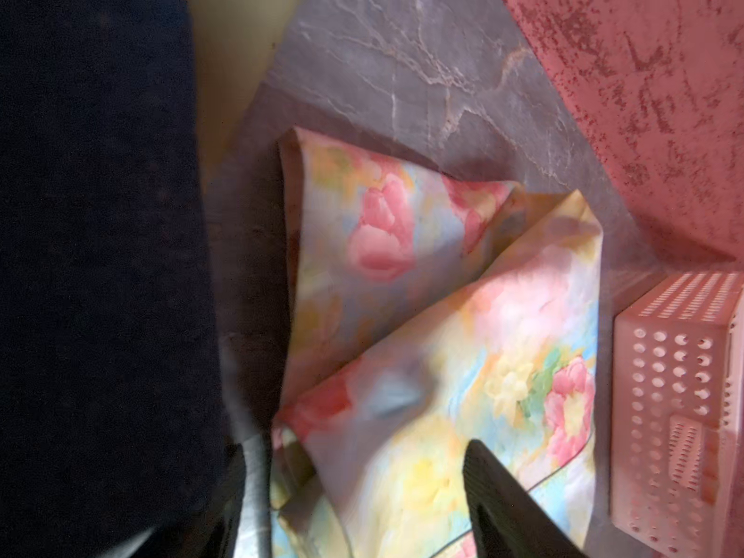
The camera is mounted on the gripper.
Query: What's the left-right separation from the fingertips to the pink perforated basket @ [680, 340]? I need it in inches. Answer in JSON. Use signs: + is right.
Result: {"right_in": 12.1}
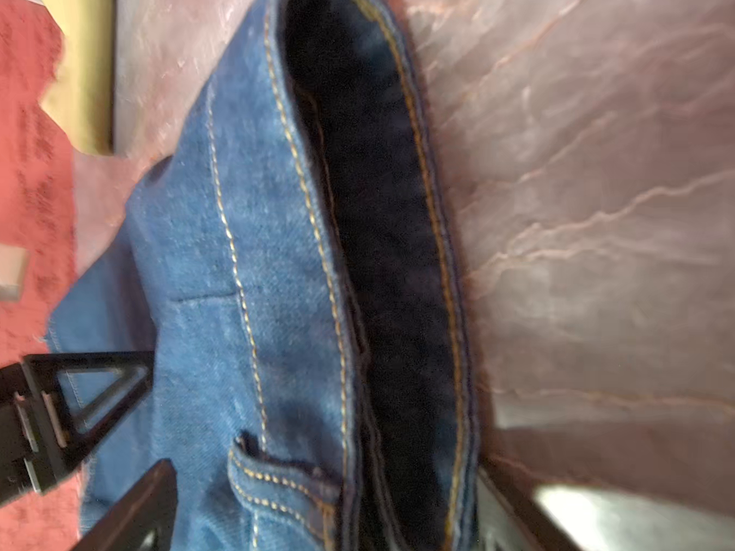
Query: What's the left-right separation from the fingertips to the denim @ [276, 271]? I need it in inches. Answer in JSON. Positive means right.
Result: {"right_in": -0.4}
